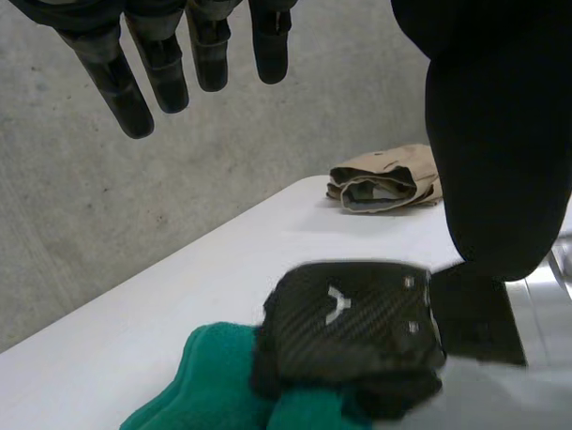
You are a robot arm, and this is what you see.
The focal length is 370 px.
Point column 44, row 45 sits 57 cm from the camera.
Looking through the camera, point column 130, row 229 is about 69 cm away.
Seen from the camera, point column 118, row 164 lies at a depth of 67 cm.
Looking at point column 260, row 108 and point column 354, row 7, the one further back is point column 354, row 7.
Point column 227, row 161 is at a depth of 84 cm.
